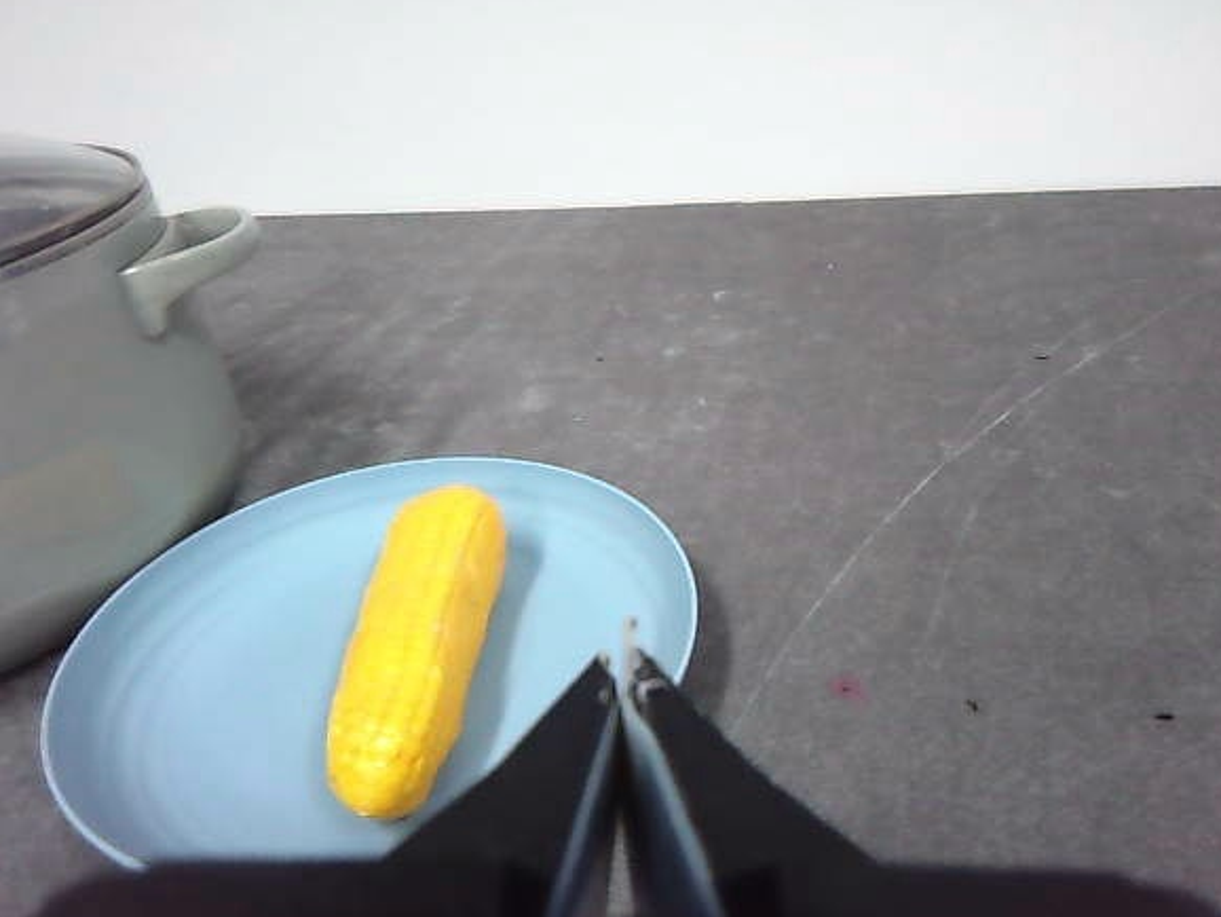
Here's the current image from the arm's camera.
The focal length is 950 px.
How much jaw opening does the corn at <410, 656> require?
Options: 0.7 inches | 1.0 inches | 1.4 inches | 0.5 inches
1.4 inches
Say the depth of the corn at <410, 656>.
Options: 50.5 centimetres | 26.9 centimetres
26.9 centimetres
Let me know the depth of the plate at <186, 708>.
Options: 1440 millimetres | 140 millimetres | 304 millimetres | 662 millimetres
304 millimetres
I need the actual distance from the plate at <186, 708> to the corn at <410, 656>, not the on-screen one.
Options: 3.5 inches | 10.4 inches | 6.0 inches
3.5 inches
